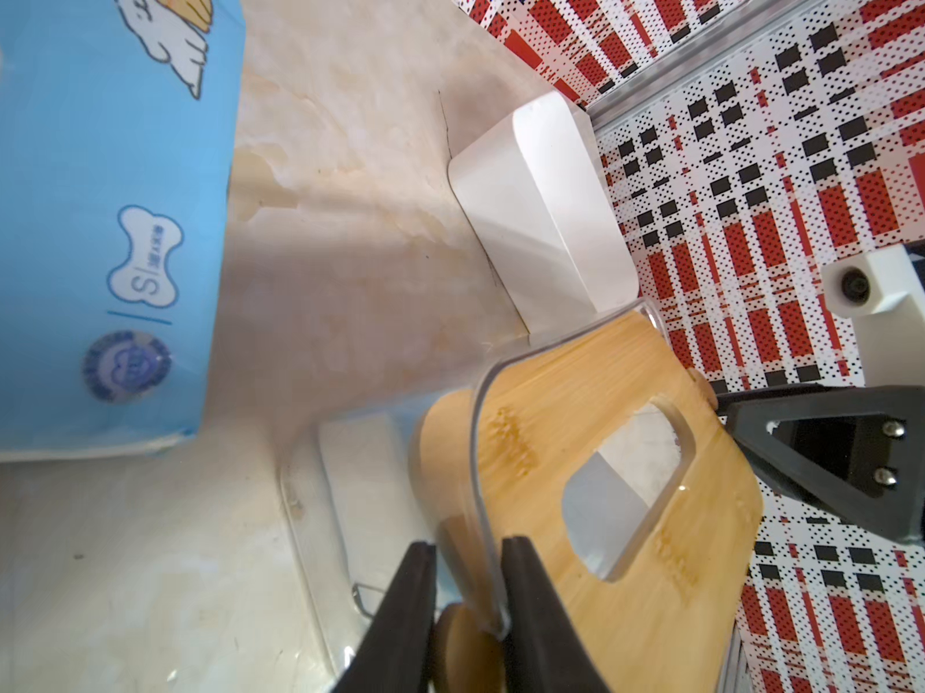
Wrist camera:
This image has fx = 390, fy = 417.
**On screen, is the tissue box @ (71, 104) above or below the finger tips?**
In the picture, the tissue box @ (71, 104) is above the finger tips.

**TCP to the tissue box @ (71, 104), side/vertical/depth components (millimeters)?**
87 mm to the left, 93 mm up and 37 mm forward to reach the tissue box.

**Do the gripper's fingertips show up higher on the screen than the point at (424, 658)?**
Yes.

